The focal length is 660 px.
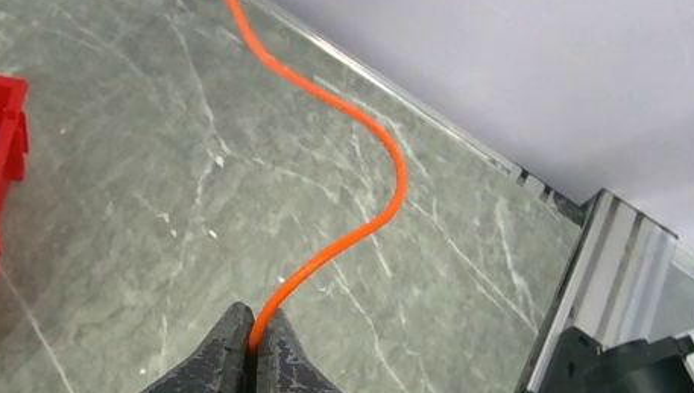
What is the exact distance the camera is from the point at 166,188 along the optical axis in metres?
0.539

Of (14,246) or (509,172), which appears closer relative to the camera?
(14,246)

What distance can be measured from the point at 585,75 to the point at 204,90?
36.4cm

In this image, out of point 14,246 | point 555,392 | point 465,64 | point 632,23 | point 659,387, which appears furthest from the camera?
point 465,64

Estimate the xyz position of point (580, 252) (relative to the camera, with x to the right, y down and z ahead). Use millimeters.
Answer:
(229, 57, 667)

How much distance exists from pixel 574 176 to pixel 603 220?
61mm

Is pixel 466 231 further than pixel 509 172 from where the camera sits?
No

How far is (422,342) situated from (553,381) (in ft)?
0.393

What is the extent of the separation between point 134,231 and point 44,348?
115 mm

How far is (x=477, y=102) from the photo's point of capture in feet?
2.404

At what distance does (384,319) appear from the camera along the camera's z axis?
54.4cm

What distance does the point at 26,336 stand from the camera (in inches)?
17.00

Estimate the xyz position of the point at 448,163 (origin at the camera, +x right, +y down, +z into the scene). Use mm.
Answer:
(100, -32, 674)

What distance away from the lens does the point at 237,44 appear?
663 millimetres

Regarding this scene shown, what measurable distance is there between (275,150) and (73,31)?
220 mm

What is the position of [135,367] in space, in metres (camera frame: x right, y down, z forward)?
(-0.150, 0.122, 0.447)

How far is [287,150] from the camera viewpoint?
60.7 cm

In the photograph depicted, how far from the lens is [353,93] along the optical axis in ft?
2.238

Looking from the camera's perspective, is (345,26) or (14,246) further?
(345,26)

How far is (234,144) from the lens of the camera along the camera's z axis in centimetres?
59.1

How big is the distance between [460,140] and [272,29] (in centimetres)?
22.8

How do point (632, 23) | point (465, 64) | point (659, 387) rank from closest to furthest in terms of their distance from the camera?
point (659, 387) → point (632, 23) → point (465, 64)

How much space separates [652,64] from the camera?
24.58 inches
